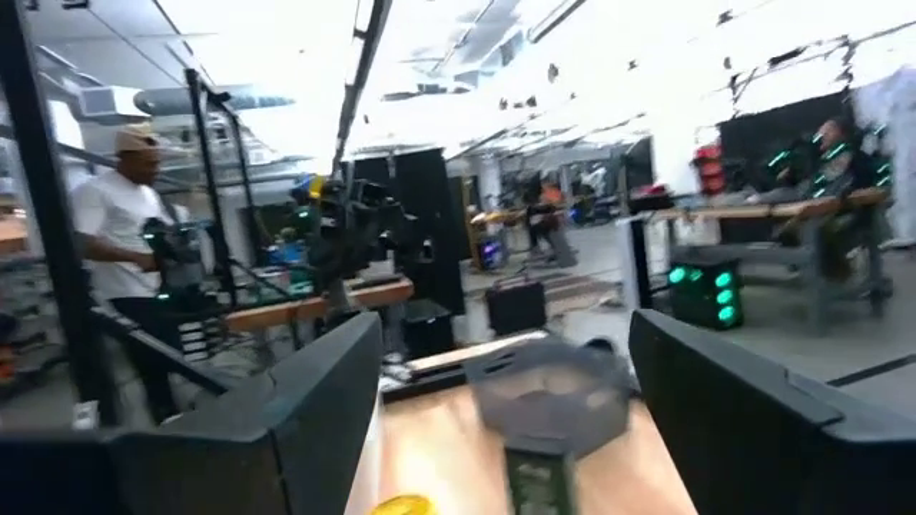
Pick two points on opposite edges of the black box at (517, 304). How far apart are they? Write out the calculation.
True span ≈ 46.9 cm
Opposite edges: (488, 310), (544, 299)
Apparent span = sqrt((544 - 488)^2 + (310 - 299)^2) = 57 px
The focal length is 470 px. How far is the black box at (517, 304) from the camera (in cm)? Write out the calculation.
Distance from the camera = focal length * true span / apparent span = 470 * 46.9 / 57 = 386.7 cm
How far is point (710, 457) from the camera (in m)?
0.078
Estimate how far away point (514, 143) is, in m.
5.471
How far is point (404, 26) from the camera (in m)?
4.791
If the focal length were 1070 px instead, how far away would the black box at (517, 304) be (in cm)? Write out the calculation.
Distance from the camera = focal length * true span / apparent span = 1070 * 46.9 / 57 = 880.4 cm
